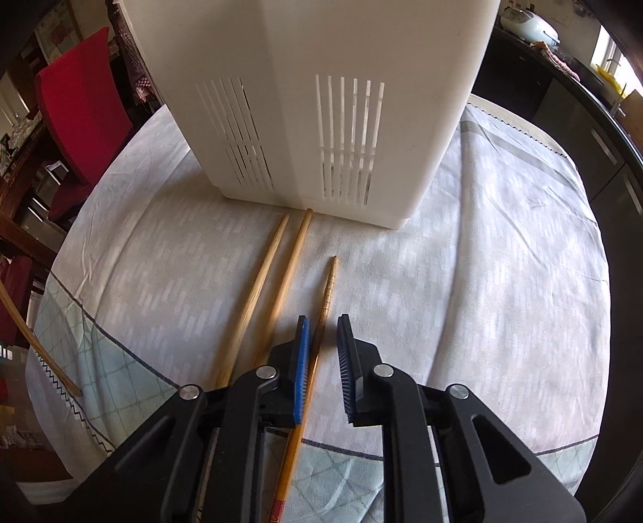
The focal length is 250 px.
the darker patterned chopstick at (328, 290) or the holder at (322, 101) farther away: The darker patterned chopstick
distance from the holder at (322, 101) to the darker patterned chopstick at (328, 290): 0.09 m
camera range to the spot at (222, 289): 0.14 m
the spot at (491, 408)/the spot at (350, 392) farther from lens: The spot at (491, 408)
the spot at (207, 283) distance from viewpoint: 0.14 m
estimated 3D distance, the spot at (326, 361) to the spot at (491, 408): 0.11 m
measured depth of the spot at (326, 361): 0.12 m
